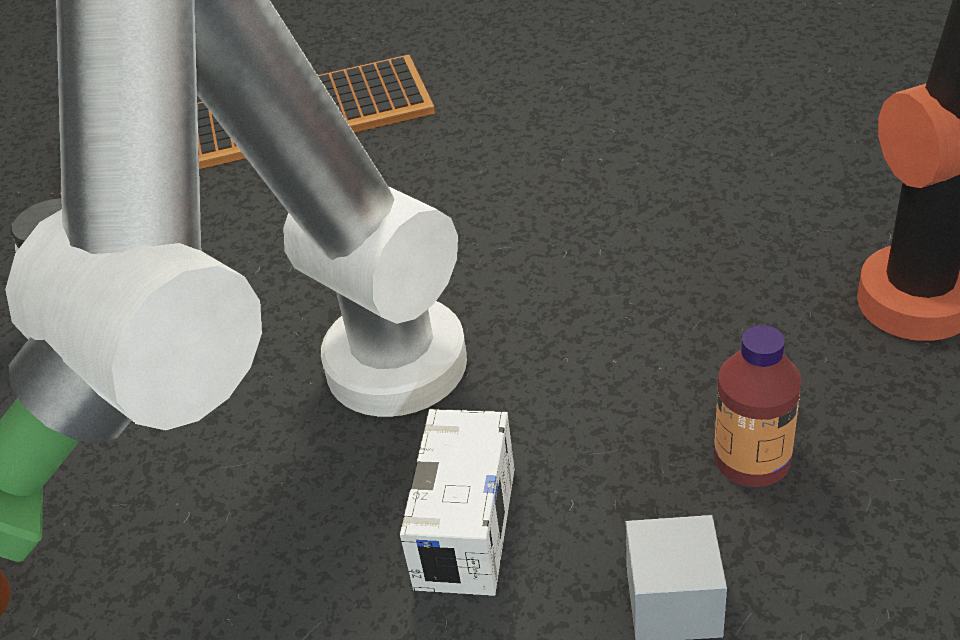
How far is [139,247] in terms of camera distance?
1.987 ft

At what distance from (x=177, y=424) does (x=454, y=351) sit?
38.3 cm

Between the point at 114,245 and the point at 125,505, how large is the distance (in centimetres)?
39.5

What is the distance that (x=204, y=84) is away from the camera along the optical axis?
2.370 feet

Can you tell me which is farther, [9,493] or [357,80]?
[357,80]

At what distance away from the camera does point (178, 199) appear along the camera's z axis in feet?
2.04

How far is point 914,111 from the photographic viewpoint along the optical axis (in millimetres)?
860

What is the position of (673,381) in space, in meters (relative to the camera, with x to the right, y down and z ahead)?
(0.167, 0.053, 0.975)

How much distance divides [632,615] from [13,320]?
0.46 metres

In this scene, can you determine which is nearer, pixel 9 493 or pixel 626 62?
pixel 9 493

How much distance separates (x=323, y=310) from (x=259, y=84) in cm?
39.2

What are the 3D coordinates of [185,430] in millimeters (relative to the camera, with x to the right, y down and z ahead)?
(-258, 97, 991)

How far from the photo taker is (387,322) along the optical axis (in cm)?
93.6

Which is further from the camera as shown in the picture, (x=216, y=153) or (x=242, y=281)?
(x=216, y=153)

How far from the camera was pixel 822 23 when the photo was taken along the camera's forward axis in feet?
4.58

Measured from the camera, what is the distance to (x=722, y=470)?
893 millimetres

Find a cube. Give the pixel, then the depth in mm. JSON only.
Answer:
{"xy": [675, 578], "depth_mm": 758}

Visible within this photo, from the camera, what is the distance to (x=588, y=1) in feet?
4.92
